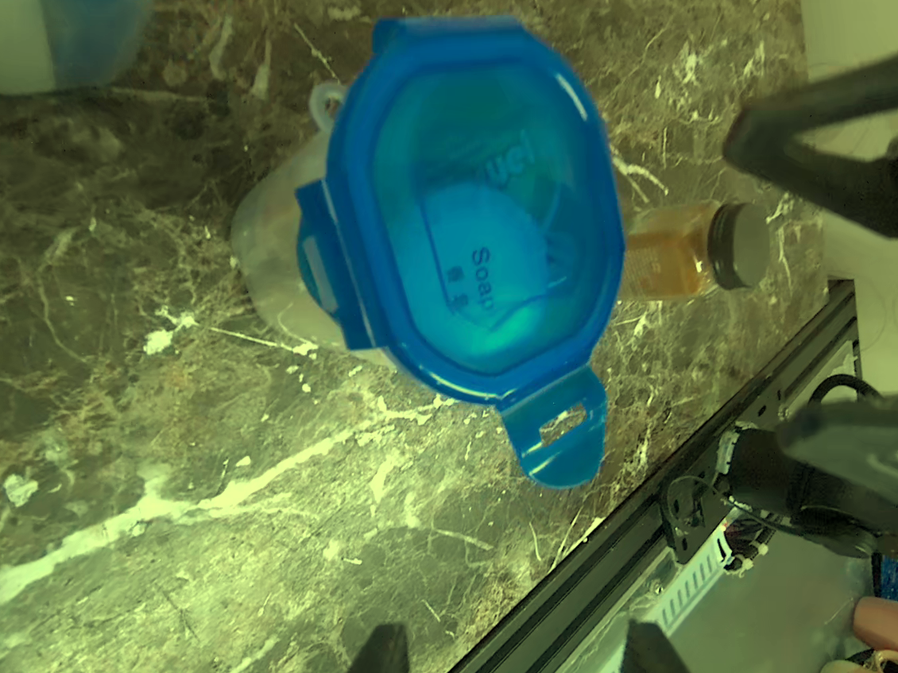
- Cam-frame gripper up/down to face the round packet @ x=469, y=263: Up.
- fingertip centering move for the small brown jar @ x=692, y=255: 9.6cm right / 0.1cm up.
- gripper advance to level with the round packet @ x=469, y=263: 5.7cm.
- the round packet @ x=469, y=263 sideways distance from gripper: 1.1cm left.
